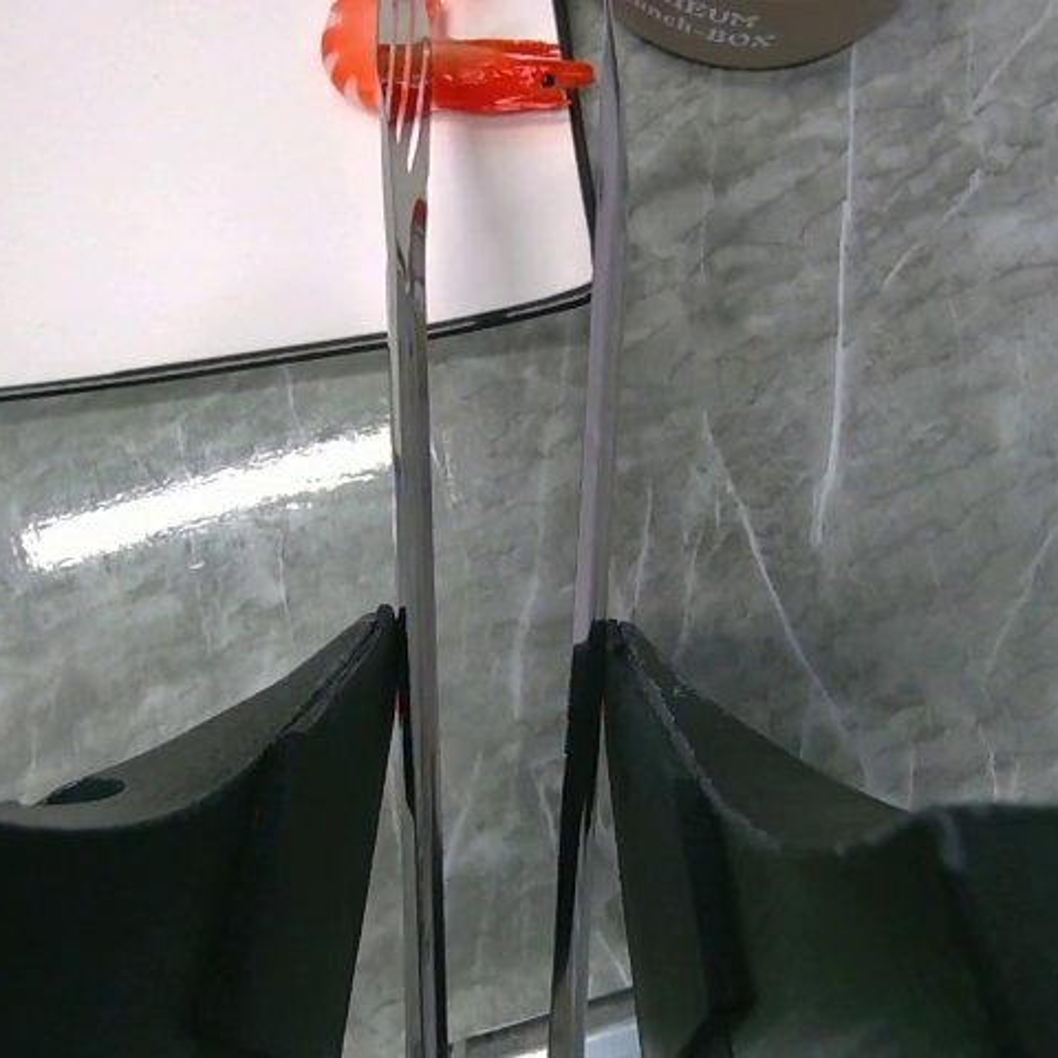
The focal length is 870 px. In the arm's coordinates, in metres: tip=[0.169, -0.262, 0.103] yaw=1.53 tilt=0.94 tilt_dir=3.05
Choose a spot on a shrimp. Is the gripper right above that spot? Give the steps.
Shrimp: pixel (486, 76)
Where the gripper would land: (490, 617)
Offset right in the picture: about -0.004 m
Offset up in the picture: about 0.139 m
Picture right, in the arm's axes = (cos(yaw), sin(yaw)) = (cos(1.53), sin(1.53)) = (0.041, 0.999)
Picture up, in the arm's axes = (-sin(yaw), cos(yaw)) = (-0.999, 0.041)
Move = offset right * picture right + offset up * picture up = -0.004 * (0.041, 0.999) + 0.139 * (-0.999, 0.041) = (-0.139, 0.002) m
Goal = tip + move = (0.169, -0.262) + (-0.139, 0.002) = (0.030, -0.260) m
Distance to move = sqrt((-0.139)^2 + 0.002^2) = 0.139 m
Lined up (within 0.02 m)? 0.139 >= 0.02, so no
